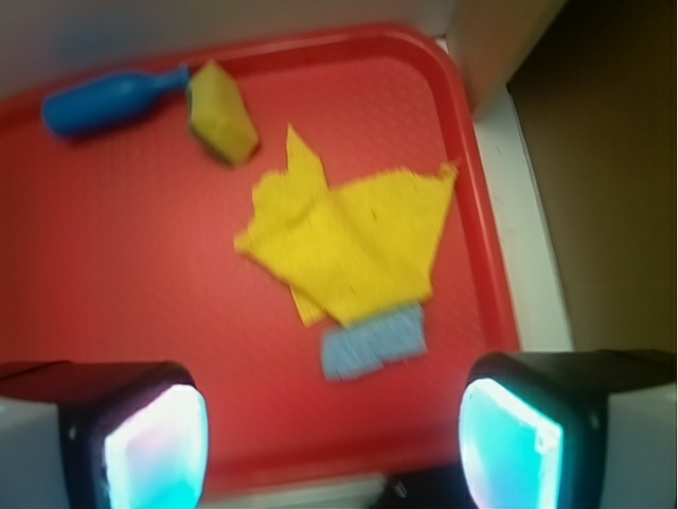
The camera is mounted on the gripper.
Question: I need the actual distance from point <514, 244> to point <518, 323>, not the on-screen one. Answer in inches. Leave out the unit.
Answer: 2.2

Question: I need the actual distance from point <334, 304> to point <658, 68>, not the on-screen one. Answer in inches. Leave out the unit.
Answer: 8.0

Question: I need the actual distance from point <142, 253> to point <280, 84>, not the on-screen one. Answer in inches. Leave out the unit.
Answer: 6.3

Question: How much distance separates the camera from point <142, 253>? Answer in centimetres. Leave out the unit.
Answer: 24.5

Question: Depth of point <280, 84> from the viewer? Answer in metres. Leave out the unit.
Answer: 0.257

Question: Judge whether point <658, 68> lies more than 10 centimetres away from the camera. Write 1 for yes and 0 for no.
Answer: 1

